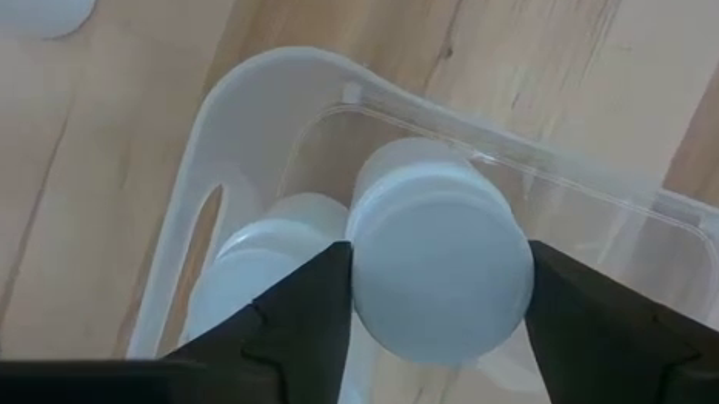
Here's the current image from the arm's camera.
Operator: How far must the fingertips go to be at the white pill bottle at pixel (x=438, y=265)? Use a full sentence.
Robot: Right now, the white pill bottle at pixel (x=438, y=265) is 12 millimetres from the gripper tips.
